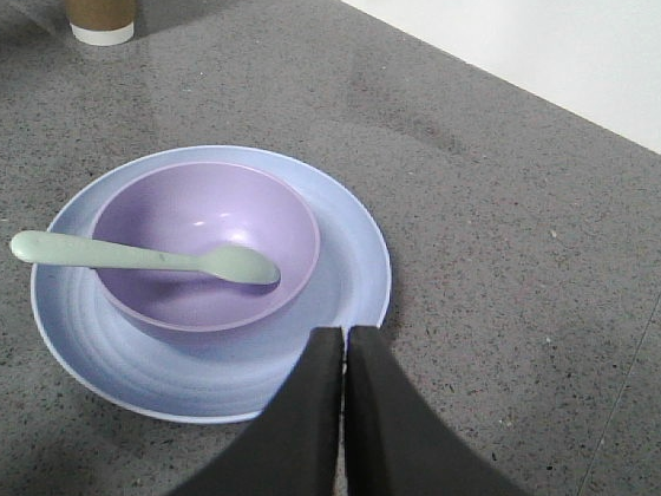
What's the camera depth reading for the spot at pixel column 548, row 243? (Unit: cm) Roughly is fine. 46
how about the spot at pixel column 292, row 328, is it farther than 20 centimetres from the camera Yes.
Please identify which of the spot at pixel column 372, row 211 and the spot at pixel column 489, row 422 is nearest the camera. spot at pixel column 489, row 422
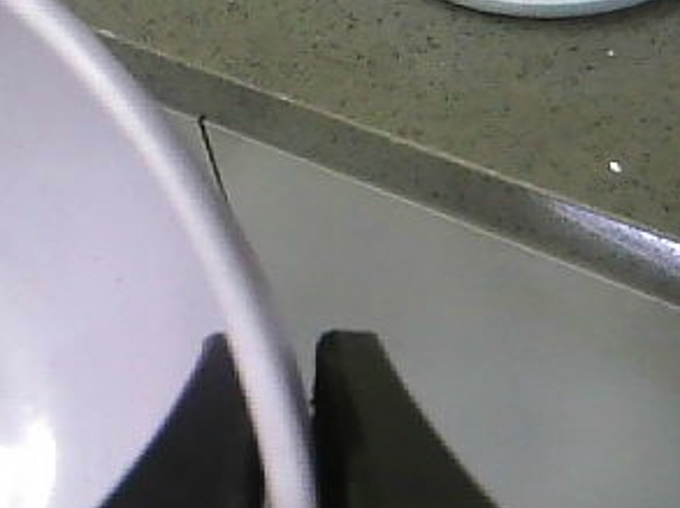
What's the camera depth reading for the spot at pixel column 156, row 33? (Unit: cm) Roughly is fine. 57
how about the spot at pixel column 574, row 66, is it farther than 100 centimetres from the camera No.
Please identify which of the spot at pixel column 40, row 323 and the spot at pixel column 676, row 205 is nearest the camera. spot at pixel column 40, row 323
